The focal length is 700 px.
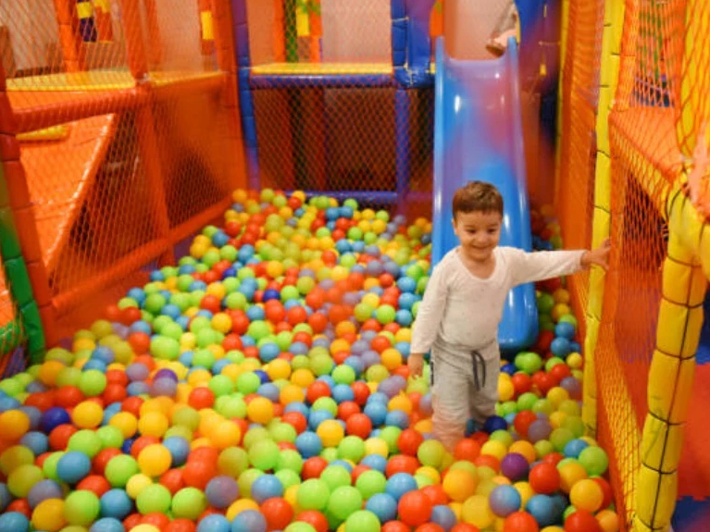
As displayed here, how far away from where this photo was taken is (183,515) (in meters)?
2.04

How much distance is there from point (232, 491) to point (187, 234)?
221cm

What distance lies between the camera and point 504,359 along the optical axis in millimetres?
2925

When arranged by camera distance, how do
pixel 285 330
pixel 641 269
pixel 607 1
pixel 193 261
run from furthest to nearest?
1. pixel 193 261
2. pixel 285 330
3. pixel 641 269
4. pixel 607 1

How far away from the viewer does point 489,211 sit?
80.1 inches

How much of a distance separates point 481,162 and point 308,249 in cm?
113

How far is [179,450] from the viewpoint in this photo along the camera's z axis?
226cm

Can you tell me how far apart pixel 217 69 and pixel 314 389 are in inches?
105

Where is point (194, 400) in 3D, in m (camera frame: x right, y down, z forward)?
(-0.59, 0.49, 2.57)

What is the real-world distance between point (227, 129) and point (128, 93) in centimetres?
128

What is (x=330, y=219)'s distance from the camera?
4.50 m

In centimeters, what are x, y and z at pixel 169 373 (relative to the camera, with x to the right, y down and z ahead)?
(-71, 41, 271)

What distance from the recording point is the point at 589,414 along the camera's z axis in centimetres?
230

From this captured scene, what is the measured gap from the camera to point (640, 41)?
2232mm

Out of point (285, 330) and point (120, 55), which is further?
point (120, 55)

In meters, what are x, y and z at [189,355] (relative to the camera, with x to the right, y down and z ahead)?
(-0.69, 0.37, 2.93)

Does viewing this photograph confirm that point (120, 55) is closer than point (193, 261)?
No

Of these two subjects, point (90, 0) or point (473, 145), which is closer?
point (473, 145)

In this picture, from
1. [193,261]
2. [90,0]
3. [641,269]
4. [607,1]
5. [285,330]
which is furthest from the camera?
[90,0]

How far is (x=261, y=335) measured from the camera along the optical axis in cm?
317

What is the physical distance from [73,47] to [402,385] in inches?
133

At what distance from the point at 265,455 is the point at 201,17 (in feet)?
11.1

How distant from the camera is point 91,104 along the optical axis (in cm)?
302
